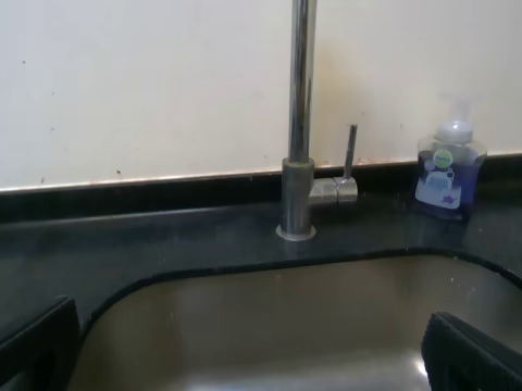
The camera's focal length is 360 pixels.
The straight-line distance between the gripper tips and the faucet located at column 301, row 121 is 31.9cm.
Measured against the claw, the soap bottle located at column 447, row 167 lies right.
Ignoring sideways offset, the soap bottle located at column 447, row 167 is ahead of the fingertips along the gripper's pointing direction by 35.8cm.
